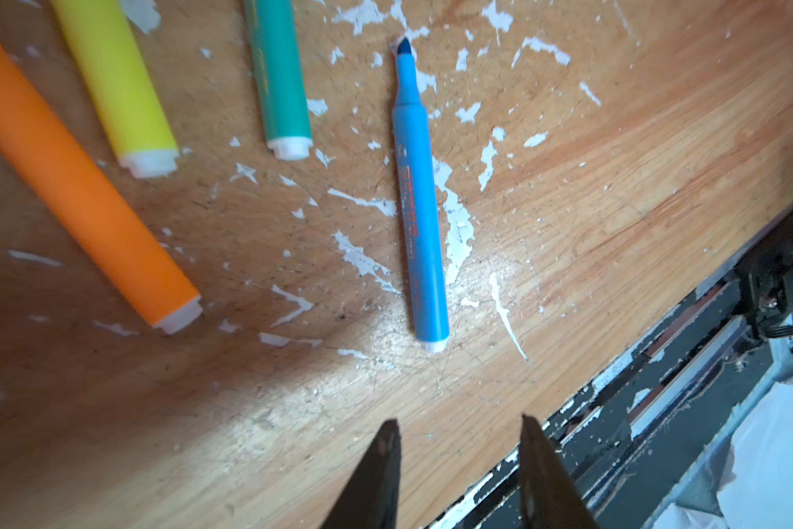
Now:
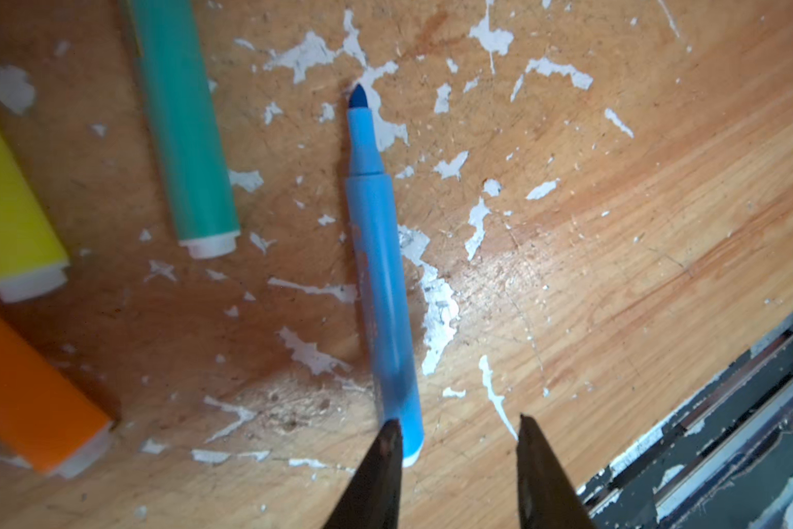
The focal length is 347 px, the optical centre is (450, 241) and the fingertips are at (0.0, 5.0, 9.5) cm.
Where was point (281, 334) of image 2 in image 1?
[336, 237]
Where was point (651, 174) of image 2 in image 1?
[615, 137]
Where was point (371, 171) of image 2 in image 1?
[413, 101]
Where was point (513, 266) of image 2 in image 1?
[515, 199]
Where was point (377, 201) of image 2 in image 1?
[418, 126]
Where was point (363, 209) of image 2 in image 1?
[407, 132]
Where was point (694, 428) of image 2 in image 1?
[657, 356]
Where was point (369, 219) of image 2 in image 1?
[411, 140]
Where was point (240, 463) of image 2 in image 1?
[297, 349]
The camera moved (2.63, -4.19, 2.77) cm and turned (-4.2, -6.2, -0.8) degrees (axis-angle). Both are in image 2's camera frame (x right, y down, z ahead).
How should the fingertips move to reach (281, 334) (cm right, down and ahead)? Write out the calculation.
Match in image 1: (336, 237)
Lens distortion: small
Corrected for the turn = (336, 237) rotated by (4.2, 6.2, 0.8) degrees = (376, 211)
Disparity in y = 211 - 334 = -123 px
Pixels from centre = 211 - 241 = -30 px
Depth = (focal length · move down - pixels from centre · move ahead) / disparity = (347 · (-4.19) - (-30) · 2.77) / (-123) = (-1453.93 - (-83.1)) / (-123) = -1370.83 / (-123) = 11.1 cm
Right of the camera ≈ -5.4 cm
Down from the camera ≈ 2.8 cm
Offset = (right, down, depth) - fingertips = (-5.4, 2.8, 11.1) - (0.0, 5.0, 9.5) = (-5.4, -2.2, 1.6) cm
If I closed now, would that point be between the fingertips? no
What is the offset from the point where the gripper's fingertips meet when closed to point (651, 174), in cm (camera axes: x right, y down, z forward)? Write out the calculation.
Match in image 1: (615, 137)
Lens distortion: small
Corrected for the turn = (615, 137) rotated by (4.2, 6.2, 0.8) degrees = (671, 104)
Disparity in y = 104 - 174 = -70 px
Pixels from centre = 104 - 241 = -137 px
Depth = (focal length · move down - pixels from centre · move ahead) / disparity = (347 · (-4.19) - (-137) · 2.77) / (-70) = (-1453.93 - (-379.49)) / (-70) = -1074.44 / (-70) = 15.3 cm
Right of the camera ≈ 8.8 cm
Down from the camera ≈ -2.7 cm
Offset = (right, down, depth) - fingertips = (8.8, -2.7, 15.3) - (0.0, 5.0, 9.5) = (8.8, -7.7, 5.8) cm
If I closed now, would that point be between the fingertips? no
